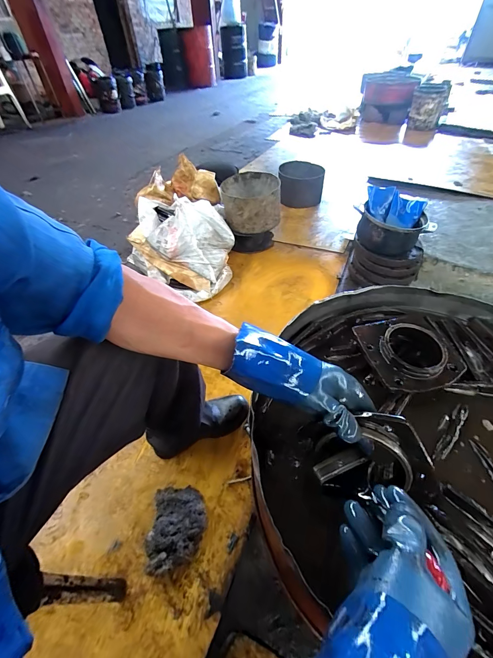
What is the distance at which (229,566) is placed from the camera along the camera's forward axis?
0.67m

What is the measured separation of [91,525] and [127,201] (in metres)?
1.80

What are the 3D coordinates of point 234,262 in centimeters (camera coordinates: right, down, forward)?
(-6.2, -33.6, 145.4)

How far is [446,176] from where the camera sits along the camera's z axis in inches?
79.74

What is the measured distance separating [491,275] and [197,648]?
148.5 cm

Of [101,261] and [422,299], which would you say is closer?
[101,261]

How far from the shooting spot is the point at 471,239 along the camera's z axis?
4.701ft

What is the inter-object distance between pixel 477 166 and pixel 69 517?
2.93 m

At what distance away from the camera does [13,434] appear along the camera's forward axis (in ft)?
1.23

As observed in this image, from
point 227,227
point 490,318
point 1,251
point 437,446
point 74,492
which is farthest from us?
point 227,227

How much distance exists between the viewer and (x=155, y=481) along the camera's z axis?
0.80 metres

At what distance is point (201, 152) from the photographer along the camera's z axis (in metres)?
2.52

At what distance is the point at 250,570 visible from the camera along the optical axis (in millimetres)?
658

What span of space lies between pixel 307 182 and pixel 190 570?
5.767 feet

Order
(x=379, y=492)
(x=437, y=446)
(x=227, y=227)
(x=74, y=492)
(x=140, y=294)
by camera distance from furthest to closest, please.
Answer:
(x=227, y=227) > (x=74, y=492) > (x=437, y=446) > (x=140, y=294) > (x=379, y=492)

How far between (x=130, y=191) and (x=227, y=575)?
214.5 cm

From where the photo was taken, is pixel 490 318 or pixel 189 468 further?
pixel 189 468

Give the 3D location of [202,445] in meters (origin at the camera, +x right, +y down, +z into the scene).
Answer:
(-0.123, 0.322, 0.861)

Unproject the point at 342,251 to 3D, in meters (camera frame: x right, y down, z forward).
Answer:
(0.483, -0.396, 1.470)

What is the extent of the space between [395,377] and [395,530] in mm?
304

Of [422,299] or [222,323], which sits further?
[422,299]

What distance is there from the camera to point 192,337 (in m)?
0.39

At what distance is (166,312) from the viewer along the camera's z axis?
0.39m
